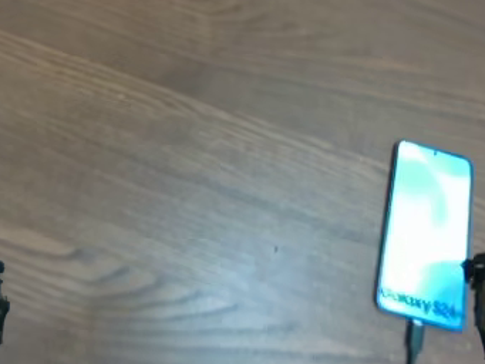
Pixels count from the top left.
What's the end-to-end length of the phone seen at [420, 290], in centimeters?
I make the phone seen at [420, 290] about 15.4 cm.
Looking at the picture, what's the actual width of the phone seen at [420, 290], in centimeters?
Just about 7.9 cm.
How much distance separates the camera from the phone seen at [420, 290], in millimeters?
The camera is 388 mm from the phone seen at [420, 290].
